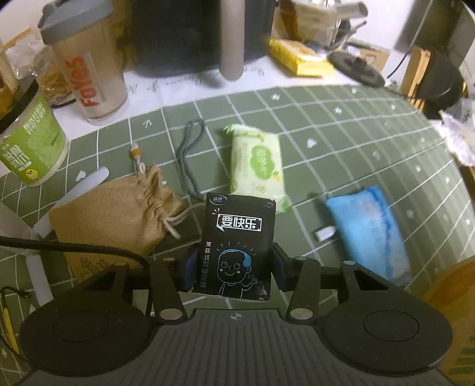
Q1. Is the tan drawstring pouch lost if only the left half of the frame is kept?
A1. no

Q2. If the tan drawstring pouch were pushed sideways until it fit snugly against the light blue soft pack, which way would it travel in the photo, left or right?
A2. right

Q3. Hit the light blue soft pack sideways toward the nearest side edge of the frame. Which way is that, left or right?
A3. right

